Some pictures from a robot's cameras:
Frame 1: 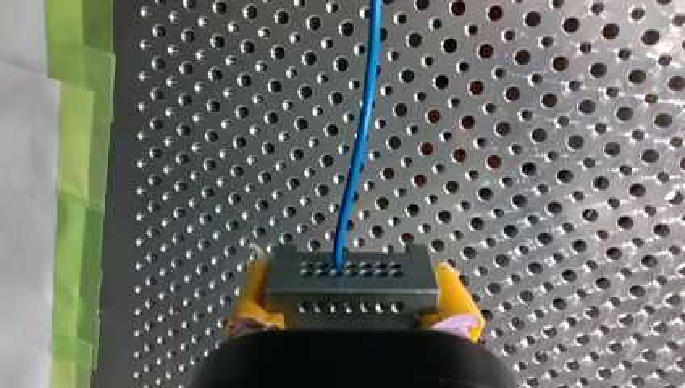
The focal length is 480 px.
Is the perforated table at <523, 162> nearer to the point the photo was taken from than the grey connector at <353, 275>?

no

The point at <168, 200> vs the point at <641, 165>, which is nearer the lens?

The closer one is the point at <641, 165>.

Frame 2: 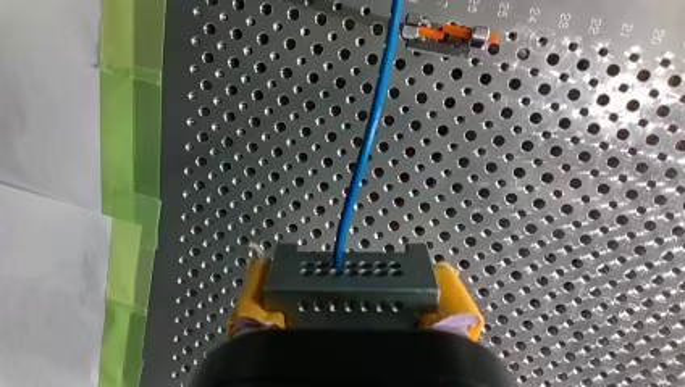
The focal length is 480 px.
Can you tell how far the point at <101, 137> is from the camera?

The point at <101, 137> sits about 39 cm away.

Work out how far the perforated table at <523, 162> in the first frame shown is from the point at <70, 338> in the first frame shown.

Roughly 38 cm.

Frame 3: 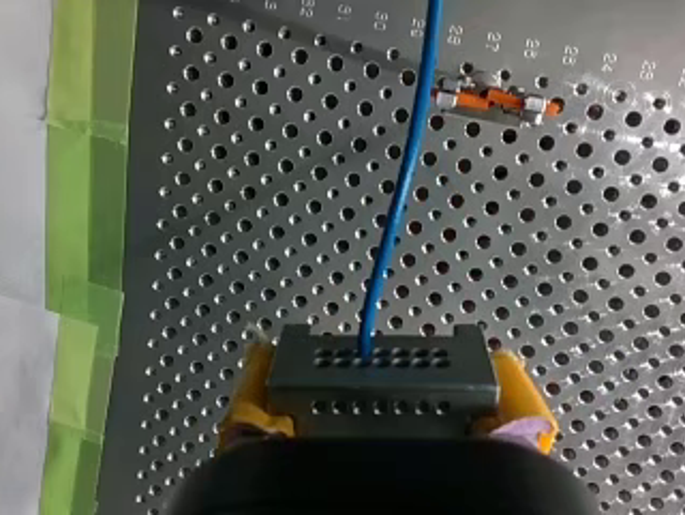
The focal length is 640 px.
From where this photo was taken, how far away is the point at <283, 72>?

About 36 cm.

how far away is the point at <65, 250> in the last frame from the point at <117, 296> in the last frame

Looks like 4 cm.

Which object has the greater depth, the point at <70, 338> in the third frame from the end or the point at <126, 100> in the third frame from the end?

I'd go with the point at <70, 338> in the third frame from the end.

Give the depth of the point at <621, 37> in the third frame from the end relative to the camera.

Estimated at 26 cm.

